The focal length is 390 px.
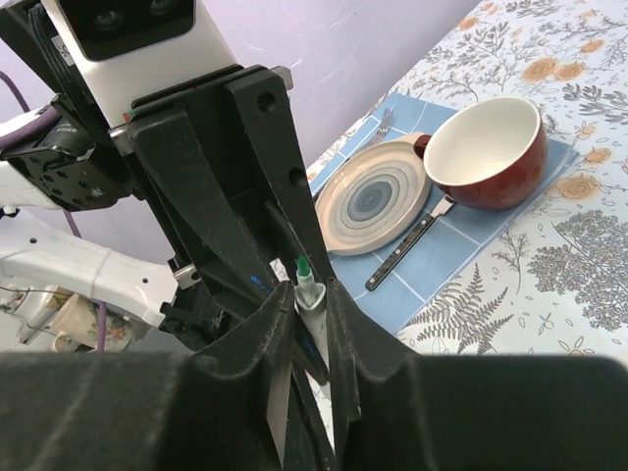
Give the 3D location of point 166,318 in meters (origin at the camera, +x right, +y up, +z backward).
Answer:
(-0.173, -0.092, -0.448)

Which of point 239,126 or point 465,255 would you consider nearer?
point 239,126

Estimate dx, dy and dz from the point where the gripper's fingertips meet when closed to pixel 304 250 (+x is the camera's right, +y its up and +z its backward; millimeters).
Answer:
(-3, 15, -11)

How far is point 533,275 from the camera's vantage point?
1.147 feet

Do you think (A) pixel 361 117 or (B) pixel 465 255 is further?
(A) pixel 361 117

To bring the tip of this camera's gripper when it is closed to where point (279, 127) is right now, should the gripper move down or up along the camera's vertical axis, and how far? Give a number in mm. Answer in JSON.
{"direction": "up", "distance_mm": 65}

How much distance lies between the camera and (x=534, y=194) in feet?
1.287

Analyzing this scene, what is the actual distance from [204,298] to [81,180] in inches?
10.18

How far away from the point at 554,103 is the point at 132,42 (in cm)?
46.4

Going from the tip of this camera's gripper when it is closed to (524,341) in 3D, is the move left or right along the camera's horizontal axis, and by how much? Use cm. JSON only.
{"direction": "right", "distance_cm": 18.0}

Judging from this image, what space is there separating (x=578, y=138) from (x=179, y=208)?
42.0 cm

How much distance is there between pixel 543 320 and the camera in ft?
1.063

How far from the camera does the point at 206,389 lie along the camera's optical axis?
0.041m

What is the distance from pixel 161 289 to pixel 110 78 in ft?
1.154

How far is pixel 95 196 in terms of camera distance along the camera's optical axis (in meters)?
0.260

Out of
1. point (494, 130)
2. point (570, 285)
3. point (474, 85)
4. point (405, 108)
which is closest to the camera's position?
point (570, 285)

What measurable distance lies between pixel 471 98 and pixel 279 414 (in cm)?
56.1

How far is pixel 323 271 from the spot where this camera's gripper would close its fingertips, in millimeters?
14

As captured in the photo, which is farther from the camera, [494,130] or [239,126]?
[494,130]

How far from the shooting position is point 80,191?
10.20 inches

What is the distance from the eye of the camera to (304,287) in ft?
0.465

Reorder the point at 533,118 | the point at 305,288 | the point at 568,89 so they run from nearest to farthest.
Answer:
the point at 305,288 < the point at 533,118 < the point at 568,89

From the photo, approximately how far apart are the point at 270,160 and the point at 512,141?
327 millimetres

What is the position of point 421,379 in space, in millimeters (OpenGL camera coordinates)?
(9, -12, -33)

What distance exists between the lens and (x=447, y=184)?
366 mm

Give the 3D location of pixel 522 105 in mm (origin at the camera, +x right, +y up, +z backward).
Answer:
(197, 127, -362)

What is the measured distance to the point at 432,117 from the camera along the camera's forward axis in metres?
0.557
